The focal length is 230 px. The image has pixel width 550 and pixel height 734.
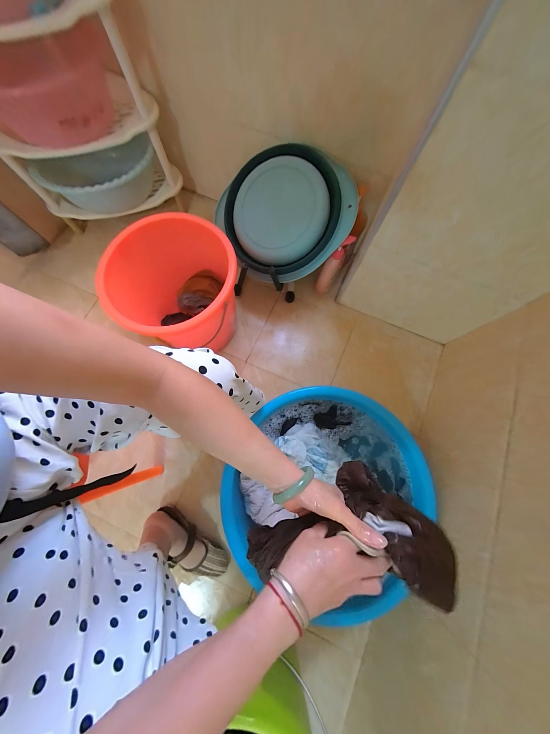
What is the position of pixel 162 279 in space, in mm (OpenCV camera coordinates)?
(-318, -247, 656)

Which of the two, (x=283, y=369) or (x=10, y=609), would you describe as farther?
(x=283, y=369)

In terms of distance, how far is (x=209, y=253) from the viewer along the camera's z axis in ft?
1.999

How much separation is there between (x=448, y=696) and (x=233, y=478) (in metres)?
0.521

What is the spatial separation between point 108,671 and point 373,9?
1.280 m

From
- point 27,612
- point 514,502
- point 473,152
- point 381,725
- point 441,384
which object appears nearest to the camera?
point 27,612

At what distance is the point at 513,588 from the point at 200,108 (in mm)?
1266

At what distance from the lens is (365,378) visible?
2.726 feet

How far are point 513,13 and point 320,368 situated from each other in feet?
2.232

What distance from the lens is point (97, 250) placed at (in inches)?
37.52

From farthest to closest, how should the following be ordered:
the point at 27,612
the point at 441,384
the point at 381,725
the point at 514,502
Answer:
the point at 441,384
the point at 381,725
the point at 514,502
the point at 27,612

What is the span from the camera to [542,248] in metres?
0.445

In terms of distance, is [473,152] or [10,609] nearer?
[10,609]

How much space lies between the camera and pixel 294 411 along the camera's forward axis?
2.050 ft

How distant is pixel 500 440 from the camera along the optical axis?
0.490 meters

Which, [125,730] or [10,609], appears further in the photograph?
[10,609]

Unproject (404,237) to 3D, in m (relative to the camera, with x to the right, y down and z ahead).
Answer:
(0.303, -0.302, 0.541)

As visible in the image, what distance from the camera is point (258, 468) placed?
11.51 inches

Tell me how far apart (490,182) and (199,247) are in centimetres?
60.2

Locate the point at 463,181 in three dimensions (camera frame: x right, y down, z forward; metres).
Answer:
(0.333, -0.327, 0.408)

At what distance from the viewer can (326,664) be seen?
59.9 cm

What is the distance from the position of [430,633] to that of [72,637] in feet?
2.005

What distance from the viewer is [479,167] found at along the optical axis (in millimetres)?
383
